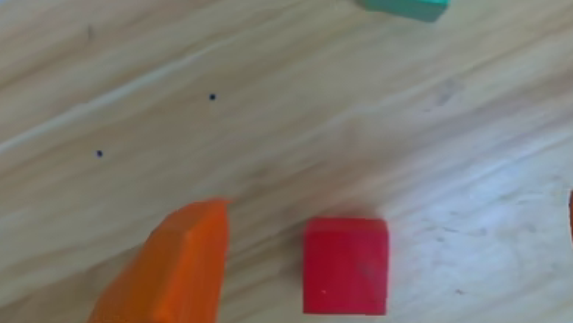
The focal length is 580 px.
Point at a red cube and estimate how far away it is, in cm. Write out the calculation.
Pixel: (345, 264)
Opposite edges: (302, 266), (388, 266)
Span in the image = 388 - 302 = 86 px
Real span: about 3.9 cm
Depth = focal length * real span / span in the image = 580 * 3.9 / 86 = 26.3 cm
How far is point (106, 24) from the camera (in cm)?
29.7
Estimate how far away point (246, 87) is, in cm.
30.2
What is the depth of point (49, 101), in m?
0.299
